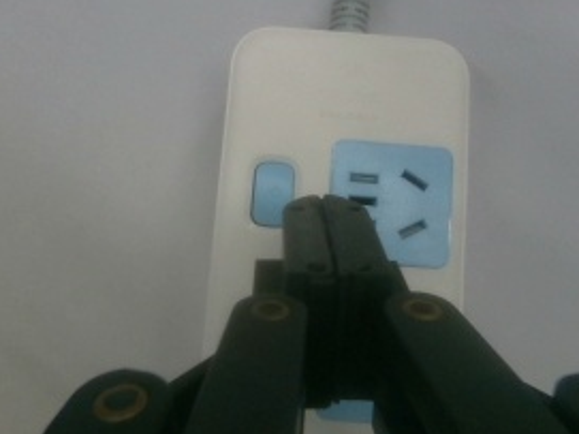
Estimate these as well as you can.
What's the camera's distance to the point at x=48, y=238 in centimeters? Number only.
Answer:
16
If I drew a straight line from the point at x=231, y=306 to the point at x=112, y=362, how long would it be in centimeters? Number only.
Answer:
5
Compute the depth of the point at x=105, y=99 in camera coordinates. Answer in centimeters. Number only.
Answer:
16
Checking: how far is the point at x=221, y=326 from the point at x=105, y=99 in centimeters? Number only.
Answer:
9
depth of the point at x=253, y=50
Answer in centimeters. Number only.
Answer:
14
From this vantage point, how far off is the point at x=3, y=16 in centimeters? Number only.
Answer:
16
